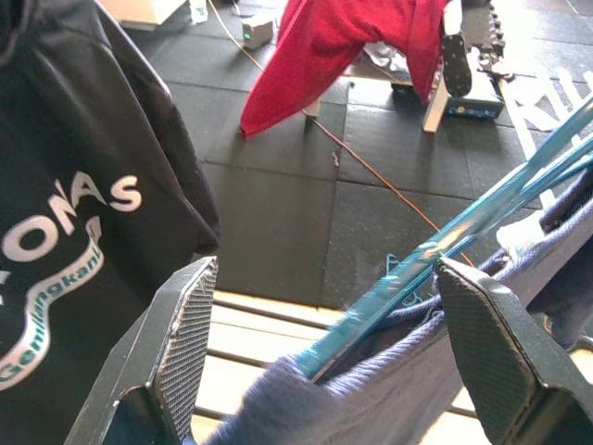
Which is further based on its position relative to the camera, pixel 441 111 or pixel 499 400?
pixel 441 111

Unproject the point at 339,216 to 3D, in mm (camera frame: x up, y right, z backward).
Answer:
(2, 119, -1047)

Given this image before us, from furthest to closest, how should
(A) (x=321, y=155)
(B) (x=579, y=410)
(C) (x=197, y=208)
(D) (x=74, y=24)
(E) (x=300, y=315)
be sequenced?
(A) (x=321, y=155) → (E) (x=300, y=315) → (C) (x=197, y=208) → (D) (x=74, y=24) → (B) (x=579, y=410)

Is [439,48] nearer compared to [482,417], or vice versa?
[482,417]

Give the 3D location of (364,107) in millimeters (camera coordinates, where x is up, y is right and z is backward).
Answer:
(411, 251, -1382)

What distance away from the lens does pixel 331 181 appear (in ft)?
3.737

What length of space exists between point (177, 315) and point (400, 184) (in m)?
1.098

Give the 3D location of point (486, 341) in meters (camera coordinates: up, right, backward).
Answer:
(-0.027, 0.041, -0.080)

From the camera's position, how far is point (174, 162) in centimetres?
42.1

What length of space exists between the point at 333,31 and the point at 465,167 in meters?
0.582

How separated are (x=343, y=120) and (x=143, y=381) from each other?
1323 millimetres

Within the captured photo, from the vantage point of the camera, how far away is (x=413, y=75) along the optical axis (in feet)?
3.291

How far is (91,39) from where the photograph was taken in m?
0.275

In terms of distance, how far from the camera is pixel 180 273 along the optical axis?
3.85 inches

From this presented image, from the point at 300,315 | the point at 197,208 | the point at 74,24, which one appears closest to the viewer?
the point at 74,24

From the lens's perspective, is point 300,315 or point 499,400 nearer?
point 499,400

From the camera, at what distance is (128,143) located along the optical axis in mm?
332

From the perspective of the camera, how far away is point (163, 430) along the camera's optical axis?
72 mm

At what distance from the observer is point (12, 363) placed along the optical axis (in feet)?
0.983

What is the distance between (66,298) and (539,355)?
1.272 ft

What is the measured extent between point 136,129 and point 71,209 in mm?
91

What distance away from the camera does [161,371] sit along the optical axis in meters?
0.067

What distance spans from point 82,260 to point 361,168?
3.063 ft
